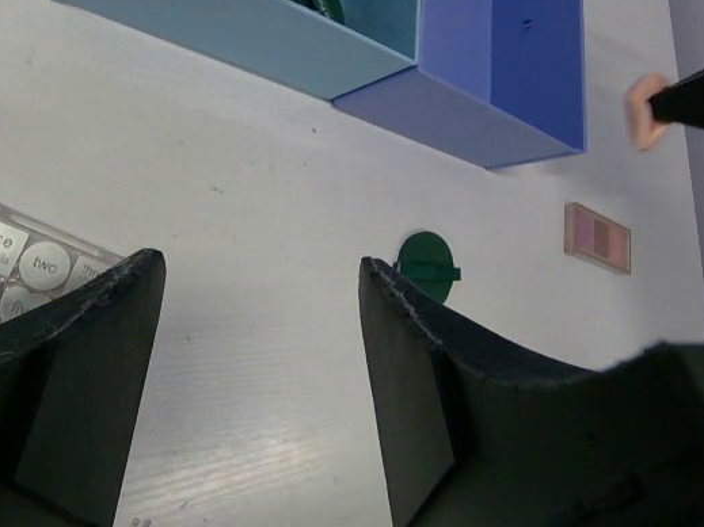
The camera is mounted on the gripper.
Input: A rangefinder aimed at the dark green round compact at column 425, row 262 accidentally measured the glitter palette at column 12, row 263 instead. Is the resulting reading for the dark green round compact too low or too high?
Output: too low
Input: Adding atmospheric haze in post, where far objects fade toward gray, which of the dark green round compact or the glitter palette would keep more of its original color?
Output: the glitter palette
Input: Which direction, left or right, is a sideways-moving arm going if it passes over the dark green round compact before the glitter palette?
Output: left
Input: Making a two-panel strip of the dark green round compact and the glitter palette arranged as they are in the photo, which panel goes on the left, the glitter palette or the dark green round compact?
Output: the glitter palette
